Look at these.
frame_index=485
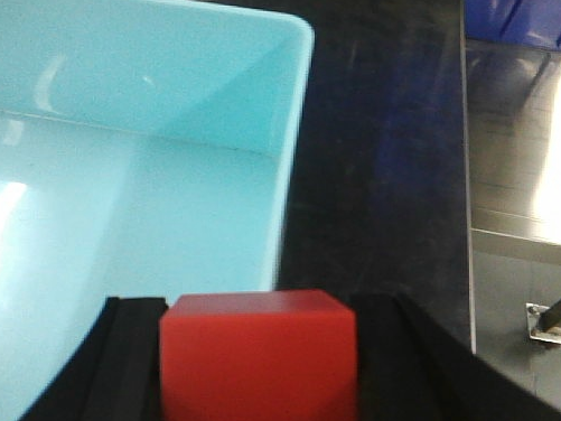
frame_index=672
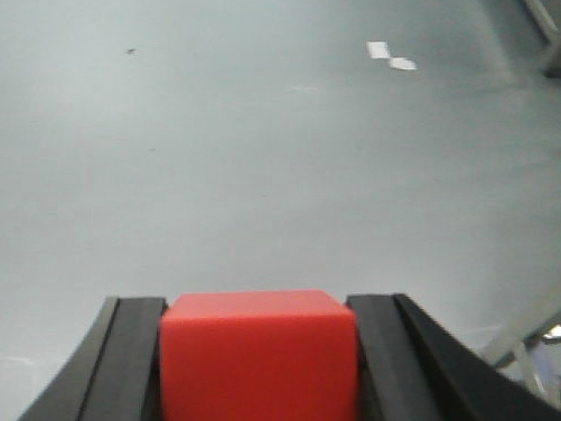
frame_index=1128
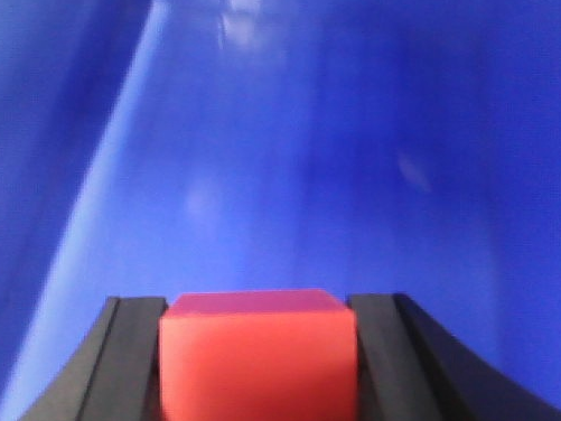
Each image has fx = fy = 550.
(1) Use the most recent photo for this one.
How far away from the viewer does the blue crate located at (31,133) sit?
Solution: Depth: 362 millimetres.
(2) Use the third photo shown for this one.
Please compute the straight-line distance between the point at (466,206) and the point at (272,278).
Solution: About 150 millimetres.
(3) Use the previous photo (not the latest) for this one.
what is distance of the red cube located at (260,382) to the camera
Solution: 107 millimetres.
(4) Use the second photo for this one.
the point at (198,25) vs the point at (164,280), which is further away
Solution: the point at (198,25)
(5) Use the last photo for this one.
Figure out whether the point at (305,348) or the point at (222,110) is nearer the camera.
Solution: The point at (305,348), I think.
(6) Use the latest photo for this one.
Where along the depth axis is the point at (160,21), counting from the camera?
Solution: 489 millimetres from the camera.
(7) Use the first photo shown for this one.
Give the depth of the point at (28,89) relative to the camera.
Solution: The point at (28,89) sits about 328 millimetres away.
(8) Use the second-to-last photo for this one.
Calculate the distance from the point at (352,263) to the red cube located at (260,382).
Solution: Roughly 1137 millimetres in a straight line.
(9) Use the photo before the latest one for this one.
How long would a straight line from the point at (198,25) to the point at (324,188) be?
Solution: Around 643 millimetres.
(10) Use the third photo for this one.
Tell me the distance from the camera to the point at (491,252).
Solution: Around 388 millimetres.
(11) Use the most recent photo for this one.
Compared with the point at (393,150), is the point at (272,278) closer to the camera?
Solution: yes
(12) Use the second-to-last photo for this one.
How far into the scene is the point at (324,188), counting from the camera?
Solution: I'd say 1329 millimetres.
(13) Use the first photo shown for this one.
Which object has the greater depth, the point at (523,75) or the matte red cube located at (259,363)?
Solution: The point at (523,75) is the farther one.
